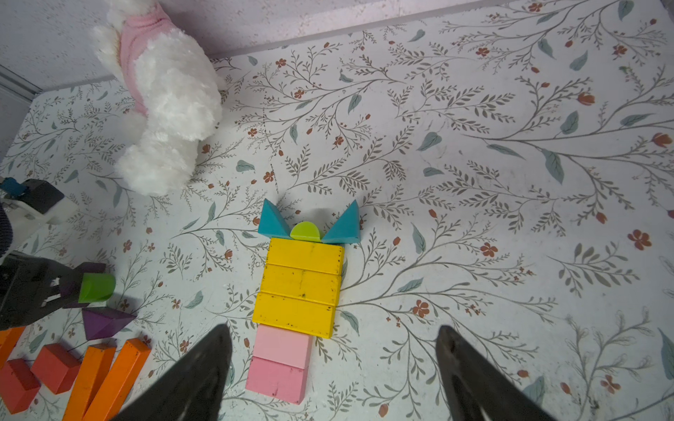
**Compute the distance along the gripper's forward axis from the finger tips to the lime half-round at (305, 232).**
Still 0.159 m.

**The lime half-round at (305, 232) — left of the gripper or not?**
Yes.

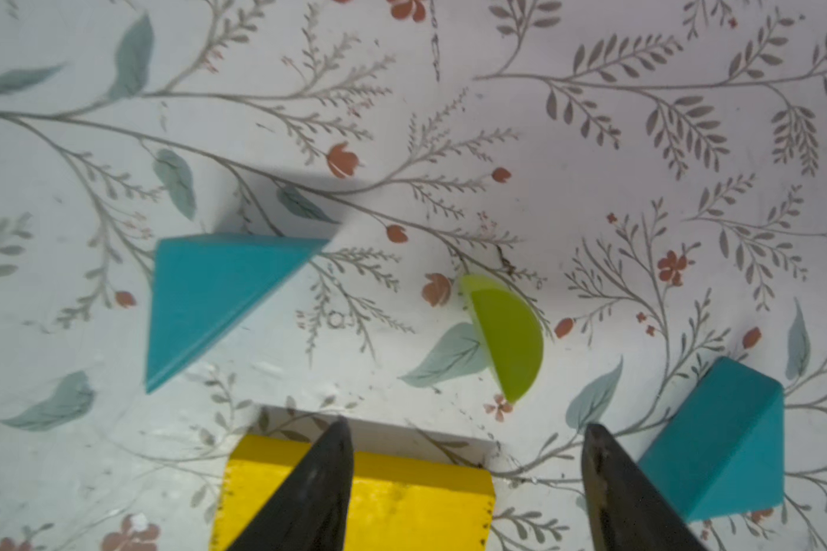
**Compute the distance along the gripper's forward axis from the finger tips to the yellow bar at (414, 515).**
Still 0.016 m.

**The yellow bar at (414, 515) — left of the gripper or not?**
Yes.

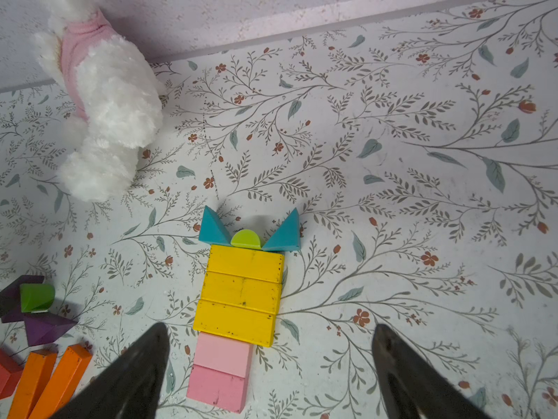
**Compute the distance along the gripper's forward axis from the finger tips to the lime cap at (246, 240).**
Still 0.157 m.

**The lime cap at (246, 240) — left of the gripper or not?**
Yes.

